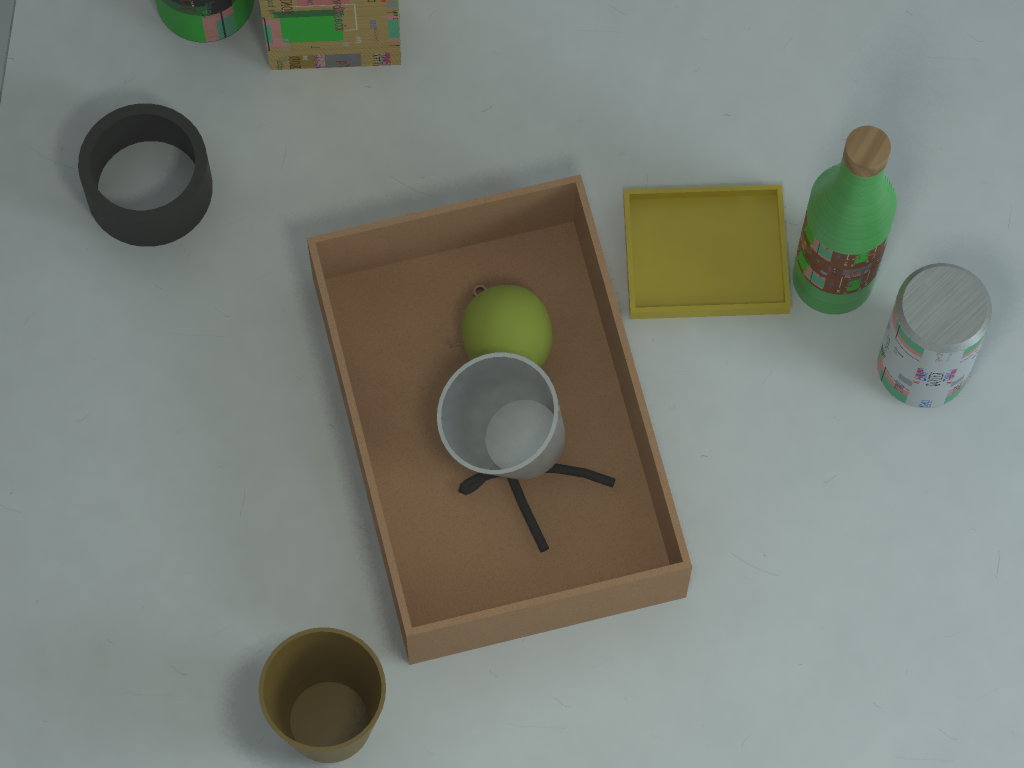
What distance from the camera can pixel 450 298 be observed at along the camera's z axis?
2287 mm

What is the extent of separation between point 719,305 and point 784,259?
0.196ft

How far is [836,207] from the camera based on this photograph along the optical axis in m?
2.14

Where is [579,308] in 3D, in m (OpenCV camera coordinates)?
(0.049, -0.055, 2.285)

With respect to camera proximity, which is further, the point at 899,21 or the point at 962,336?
the point at 899,21

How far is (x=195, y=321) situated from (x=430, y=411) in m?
0.18

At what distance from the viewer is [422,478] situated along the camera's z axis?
224.1 cm

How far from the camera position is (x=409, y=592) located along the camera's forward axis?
221.2 centimetres

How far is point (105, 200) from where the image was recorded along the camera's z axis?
226.4cm

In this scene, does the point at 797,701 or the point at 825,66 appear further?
the point at 825,66

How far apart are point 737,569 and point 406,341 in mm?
290

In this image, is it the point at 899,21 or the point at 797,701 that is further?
the point at 899,21

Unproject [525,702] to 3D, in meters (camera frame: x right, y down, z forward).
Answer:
(0.009, 0.221, 2.189)

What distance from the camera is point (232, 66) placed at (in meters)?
2.35

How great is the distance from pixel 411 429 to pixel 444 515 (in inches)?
2.70

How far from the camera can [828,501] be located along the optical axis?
7.346ft

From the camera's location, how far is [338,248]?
2.24 metres
